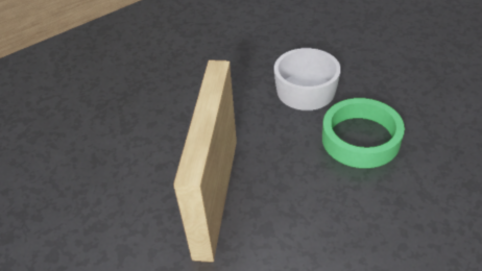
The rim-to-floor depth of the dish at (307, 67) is 3 cm.
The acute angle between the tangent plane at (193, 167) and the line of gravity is 90 deg.
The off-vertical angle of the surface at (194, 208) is 0 deg.
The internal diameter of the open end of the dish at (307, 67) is 7 cm.
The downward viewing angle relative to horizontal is 44 deg.
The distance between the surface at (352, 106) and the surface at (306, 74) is 10 cm.
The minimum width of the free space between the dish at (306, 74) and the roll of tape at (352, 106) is 2 cm.
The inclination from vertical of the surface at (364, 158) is 1 deg.
